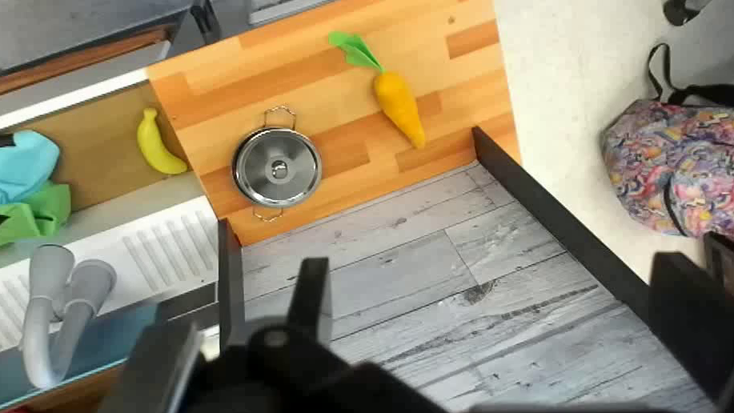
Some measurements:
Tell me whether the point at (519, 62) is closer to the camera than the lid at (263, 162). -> no
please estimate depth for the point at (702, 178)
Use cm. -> 117.8
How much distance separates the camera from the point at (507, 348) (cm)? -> 47.5
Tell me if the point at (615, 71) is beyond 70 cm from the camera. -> yes
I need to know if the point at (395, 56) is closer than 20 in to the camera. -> no
